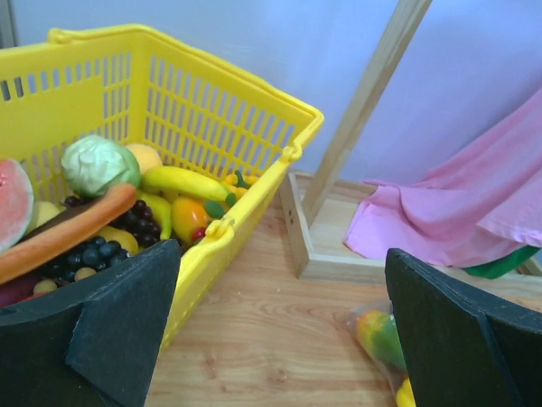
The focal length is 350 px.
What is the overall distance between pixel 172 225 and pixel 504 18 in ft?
2.216

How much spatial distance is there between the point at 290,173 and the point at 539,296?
610 millimetres

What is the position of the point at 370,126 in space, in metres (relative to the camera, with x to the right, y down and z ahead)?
(0.210, -0.162, 0.736)

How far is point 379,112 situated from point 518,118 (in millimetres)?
268

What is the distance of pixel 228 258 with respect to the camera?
48.4 centimetres

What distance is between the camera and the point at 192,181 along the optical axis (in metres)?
0.492

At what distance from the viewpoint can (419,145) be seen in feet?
2.556

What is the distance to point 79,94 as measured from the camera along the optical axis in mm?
478

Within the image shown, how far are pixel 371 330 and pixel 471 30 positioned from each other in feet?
1.821

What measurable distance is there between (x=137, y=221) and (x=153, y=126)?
187 millimetres

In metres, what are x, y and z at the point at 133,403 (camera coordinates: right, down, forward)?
(-0.042, 0.062, 0.108)

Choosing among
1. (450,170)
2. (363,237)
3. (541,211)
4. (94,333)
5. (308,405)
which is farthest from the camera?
(450,170)

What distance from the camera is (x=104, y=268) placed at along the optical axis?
400 millimetres

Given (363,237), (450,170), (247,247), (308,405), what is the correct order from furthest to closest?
1. (450,170)
2. (363,237)
3. (247,247)
4. (308,405)

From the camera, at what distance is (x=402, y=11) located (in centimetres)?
42.3

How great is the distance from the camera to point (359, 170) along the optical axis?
810 mm

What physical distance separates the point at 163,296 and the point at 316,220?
1.906ft

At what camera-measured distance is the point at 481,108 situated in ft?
2.392

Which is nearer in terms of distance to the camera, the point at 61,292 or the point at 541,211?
the point at 61,292

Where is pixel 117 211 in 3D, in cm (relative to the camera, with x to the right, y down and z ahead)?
(-18.4, 0.9, 43.0)

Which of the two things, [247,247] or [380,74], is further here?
[247,247]

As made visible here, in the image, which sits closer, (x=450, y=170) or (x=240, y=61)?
(x=240, y=61)

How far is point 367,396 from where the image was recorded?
459 millimetres
